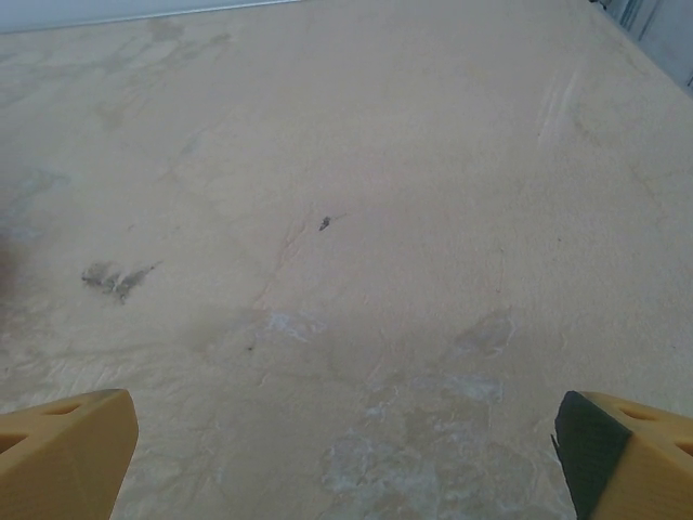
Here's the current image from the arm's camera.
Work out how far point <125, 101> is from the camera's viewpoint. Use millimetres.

Approximately 280 millimetres.

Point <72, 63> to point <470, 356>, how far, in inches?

Somewhere around 13.6 inches.

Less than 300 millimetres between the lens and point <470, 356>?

Yep.

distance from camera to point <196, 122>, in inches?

Maybe 10.2 inches.

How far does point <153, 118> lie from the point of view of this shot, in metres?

0.266 metres, roughly.

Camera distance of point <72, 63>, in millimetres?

Roughly 314 millimetres from the viewpoint.

